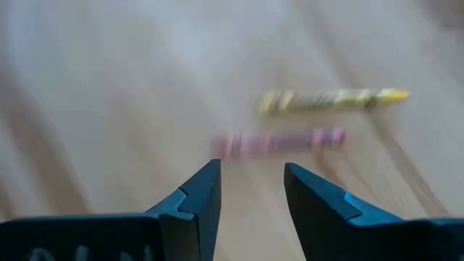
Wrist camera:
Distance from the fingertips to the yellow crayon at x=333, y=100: 9 centimeters.
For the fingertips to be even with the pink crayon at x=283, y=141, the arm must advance 6 centimeters.
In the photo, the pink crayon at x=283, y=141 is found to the right of the gripper.
